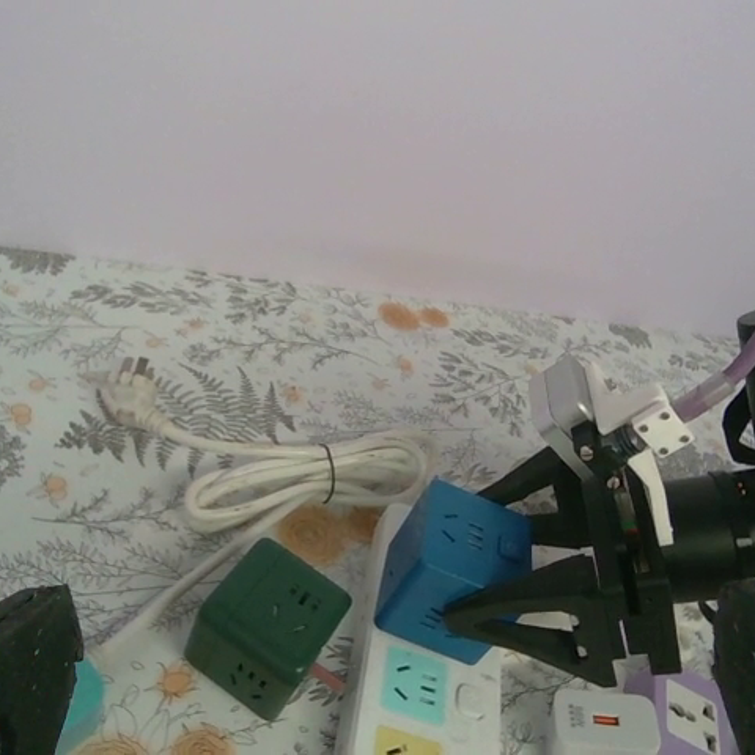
1. Which direction, right or left as seen in the image, should the white charger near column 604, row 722 be nudged to get it closer to the blue cube near column 461, row 546?
left
2. Numbering them 1 and 2 from the left in this photo, which gets number 1, the green cube near column 271, row 612 or the white charger?
the green cube
3. When laying out callouts, which side of the green cube near column 271, row 612, left or right, is nearer the gripper?
right
